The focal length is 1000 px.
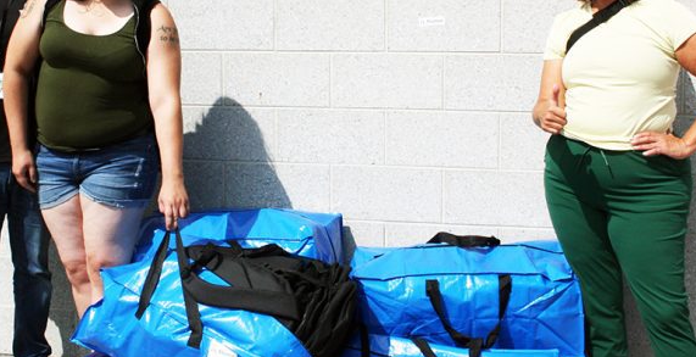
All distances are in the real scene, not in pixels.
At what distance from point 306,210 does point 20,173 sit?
1.09 meters

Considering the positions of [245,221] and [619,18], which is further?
[245,221]

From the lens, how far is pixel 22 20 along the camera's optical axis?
340 centimetres

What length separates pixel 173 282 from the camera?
321cm

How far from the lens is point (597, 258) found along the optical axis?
3.23 metres

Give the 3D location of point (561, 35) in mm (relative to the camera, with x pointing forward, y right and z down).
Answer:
(3211, 678, -454)

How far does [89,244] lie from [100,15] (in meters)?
0.78

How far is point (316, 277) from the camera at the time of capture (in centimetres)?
322

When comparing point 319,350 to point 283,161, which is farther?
point 283,161

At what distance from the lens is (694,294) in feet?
11.9

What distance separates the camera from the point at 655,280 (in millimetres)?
3079

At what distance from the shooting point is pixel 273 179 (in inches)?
154

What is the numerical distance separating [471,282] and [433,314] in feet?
0.54

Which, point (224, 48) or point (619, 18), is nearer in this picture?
point (619, 18)

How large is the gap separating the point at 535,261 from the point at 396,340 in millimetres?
538

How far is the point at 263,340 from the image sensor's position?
303cm

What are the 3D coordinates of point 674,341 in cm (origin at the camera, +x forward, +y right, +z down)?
(312, 100, 50)

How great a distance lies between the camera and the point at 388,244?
12.6 feet

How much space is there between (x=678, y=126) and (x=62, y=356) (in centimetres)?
261

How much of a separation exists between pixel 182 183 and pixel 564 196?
4.11 ft

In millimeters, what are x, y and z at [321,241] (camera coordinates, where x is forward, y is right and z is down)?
(3545, -95, 223)
